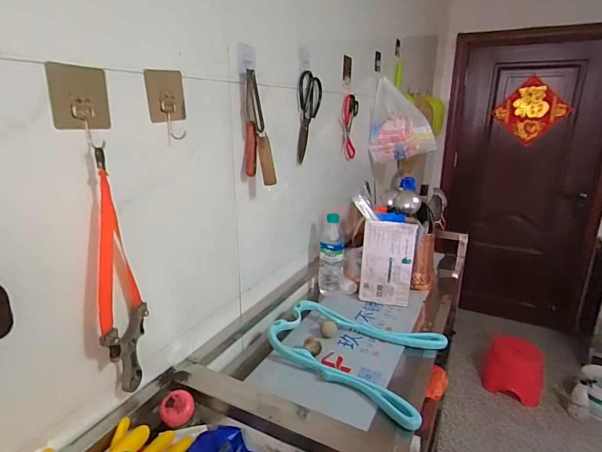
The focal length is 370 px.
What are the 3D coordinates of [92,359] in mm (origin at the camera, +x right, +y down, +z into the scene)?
(-263, 168, 472)

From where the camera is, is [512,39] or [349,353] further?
[512,39]

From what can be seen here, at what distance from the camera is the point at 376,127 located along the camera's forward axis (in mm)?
1274

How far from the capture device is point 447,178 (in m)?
2.517

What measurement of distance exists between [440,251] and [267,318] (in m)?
0.734

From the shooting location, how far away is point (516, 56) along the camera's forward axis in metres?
2.160

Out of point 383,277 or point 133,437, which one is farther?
point 383,277

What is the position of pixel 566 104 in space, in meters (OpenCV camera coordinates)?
(1.459, -0.669, 2.061)

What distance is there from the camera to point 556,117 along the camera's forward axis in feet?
7.005

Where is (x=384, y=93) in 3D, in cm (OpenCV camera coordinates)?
(27.7, -43.8, 124.0)

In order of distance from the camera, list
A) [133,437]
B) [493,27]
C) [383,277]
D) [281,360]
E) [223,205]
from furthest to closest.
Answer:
[493,27]
[383,277]
[281,360]
[223,205]
[133,437]

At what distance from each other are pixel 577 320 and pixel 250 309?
2156 millimetres

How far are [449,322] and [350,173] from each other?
62.4 centimetres

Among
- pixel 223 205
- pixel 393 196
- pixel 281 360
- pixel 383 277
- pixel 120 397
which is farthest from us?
pixel 393 196

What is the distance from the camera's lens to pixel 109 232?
44.5 centimetres

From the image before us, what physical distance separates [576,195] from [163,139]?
235.2cm

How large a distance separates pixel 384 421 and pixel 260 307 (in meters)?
0.333

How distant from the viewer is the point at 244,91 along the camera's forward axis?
661mm

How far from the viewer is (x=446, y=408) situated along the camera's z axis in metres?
1.816

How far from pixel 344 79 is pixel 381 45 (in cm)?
38.1

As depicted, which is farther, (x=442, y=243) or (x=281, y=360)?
(x=442, y=243)

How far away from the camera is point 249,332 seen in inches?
31.69

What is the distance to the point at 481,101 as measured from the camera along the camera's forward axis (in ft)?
7.623
